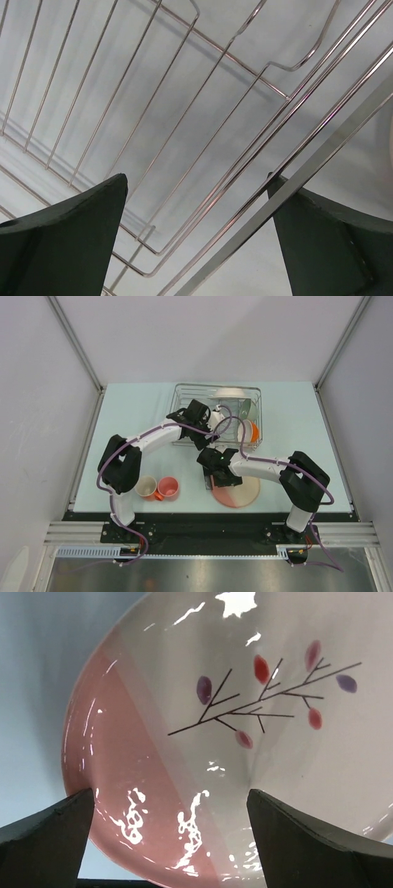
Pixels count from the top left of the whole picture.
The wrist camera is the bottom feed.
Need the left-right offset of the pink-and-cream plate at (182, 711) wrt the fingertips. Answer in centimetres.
0.7 cm to the right
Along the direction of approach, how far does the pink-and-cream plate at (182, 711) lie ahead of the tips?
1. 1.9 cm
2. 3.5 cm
1
